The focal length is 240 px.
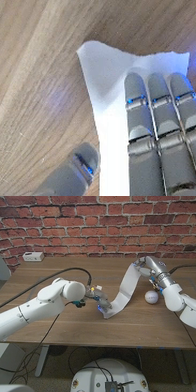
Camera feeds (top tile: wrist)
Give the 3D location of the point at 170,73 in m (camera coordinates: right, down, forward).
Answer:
(0.055, -0.017, 0.173)

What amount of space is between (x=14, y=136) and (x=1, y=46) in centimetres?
10.0

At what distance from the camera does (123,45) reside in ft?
0.571

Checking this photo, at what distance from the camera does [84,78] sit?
7.79 inches

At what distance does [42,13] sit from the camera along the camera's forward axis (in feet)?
0.563

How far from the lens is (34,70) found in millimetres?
203

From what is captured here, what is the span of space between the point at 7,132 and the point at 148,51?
165 mm

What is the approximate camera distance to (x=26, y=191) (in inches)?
13.37

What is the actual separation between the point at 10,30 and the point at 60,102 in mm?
65

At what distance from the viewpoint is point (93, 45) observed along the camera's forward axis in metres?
0.177

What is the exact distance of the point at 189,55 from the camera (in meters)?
0.170

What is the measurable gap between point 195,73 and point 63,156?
0.551 ft

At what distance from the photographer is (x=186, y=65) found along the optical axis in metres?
0.174

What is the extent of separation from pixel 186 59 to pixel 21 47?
0.121 meters

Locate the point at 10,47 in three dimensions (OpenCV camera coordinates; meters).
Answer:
(-0.062, -0.032, 0.193)

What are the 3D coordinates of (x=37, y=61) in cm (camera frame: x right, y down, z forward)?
(-4.4, -2.4, 19.7)

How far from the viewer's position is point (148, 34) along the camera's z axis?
0.167m
